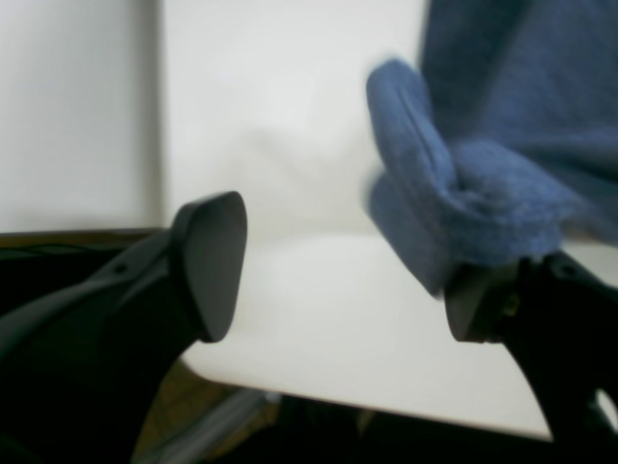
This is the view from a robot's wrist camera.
Seen from the camera, pixel x=152, y=24 lies at a depth of 35.9 centimeters.
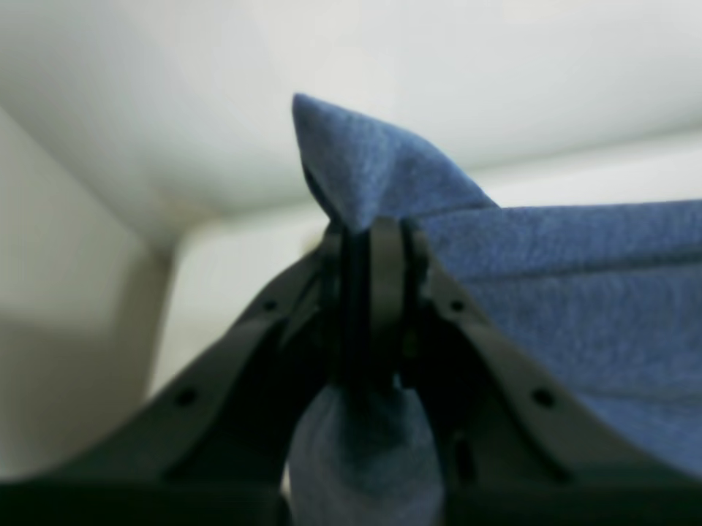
Seen from the camera, pixel x=85, y=102 lies at a depth of 51.6 centimeters.
